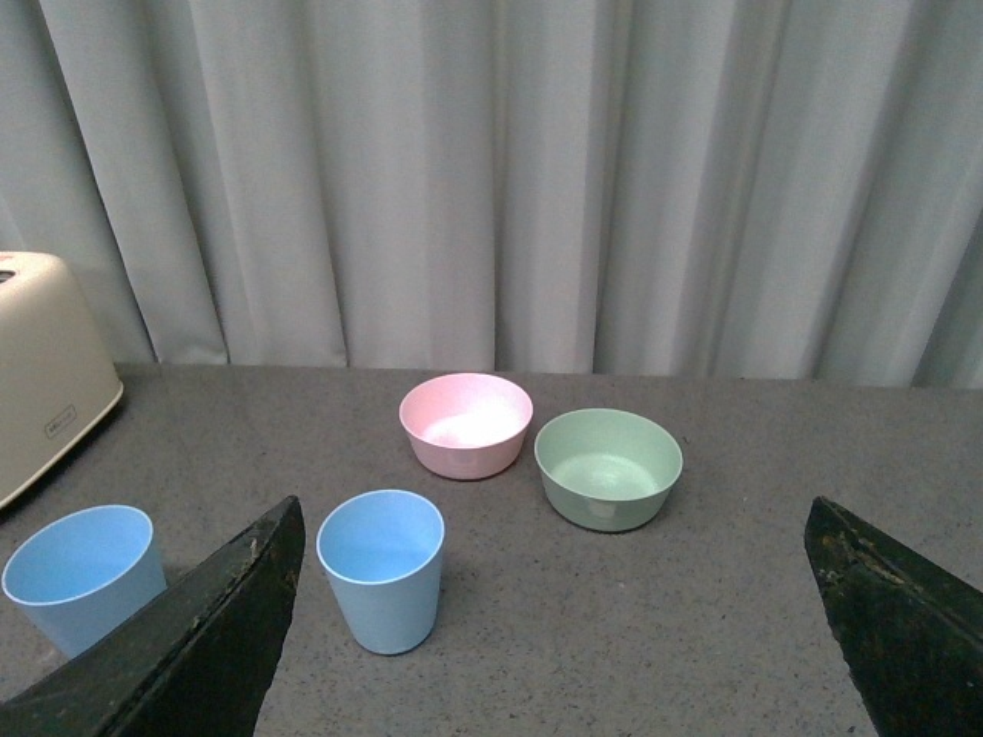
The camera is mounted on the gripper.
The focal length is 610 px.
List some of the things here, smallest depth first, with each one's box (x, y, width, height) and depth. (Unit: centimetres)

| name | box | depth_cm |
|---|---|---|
| blue cup | [2, 505, 164, 152] | 38.5 |
| blue cup | [316, 490, 129, 164] | 41.6 |
| cream toaster | [0, 252, 123, 256] | 54.3 |
| green bowl | [535, 408, 148, 123] | 54.3 |
| gray curtain | [0, 0, 983, 387] | 59.9 |
| pink bowl | [399, 373, 134, 108] | 60.1 |

